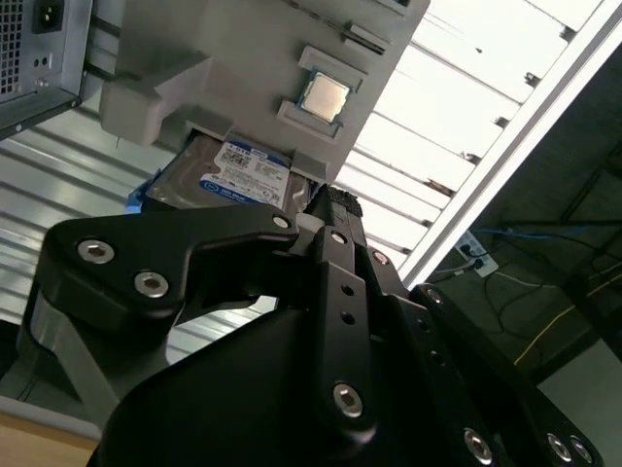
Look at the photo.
How wide is the small silver chip, so I know how far to open the claw? approximately 3.4 cm
Depth to the small silver chip, please. approximately 32.2 cm
